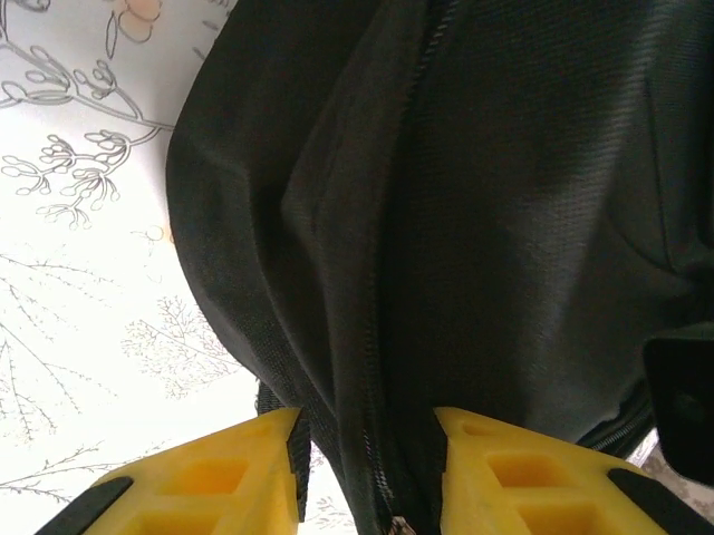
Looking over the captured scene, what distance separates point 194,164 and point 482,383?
0.111 meters

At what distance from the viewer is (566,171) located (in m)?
0.075

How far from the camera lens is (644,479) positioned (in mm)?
62

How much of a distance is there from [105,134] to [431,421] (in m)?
0.138

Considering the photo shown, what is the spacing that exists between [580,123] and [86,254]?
0.159m

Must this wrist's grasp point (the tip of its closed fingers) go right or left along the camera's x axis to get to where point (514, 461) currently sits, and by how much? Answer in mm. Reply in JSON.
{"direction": "right", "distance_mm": 24}

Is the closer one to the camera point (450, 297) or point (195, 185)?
point (450, 297)

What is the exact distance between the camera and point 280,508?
6.9 cm

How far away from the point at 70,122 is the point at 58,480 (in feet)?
0.472

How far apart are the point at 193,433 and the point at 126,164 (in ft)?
0.415

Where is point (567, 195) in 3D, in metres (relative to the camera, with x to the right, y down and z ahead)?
(0.037, -0.013, 0.076)

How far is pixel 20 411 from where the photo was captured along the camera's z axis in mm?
160

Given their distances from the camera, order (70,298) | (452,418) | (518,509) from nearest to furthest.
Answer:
(518,509), (452,418), (70,298)

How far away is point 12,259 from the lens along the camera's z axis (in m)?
0.143

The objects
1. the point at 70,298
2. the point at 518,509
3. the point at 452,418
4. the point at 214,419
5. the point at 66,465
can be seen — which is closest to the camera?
the point at 518,509

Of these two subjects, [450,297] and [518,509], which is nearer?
[518,509]

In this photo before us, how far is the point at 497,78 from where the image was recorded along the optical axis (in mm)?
73

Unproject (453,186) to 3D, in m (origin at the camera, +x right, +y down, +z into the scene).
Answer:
(0.017, -0.015, 0.078)

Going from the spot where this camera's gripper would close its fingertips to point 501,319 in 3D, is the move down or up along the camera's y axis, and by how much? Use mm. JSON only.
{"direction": "up", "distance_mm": 24}

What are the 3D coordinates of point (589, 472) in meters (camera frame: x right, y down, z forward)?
(0.034, 0.030, 0.064)

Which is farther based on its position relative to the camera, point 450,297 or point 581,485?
point 450,297

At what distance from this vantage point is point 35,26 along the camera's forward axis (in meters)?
0.126

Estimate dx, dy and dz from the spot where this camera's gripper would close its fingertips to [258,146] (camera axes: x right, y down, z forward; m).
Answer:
(-0.030, -0.068, 0.025)

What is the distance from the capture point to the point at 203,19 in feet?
0.486

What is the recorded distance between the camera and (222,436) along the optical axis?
7.7 cm

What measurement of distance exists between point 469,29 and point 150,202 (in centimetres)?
13.2

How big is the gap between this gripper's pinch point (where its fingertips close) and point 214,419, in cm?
14.2
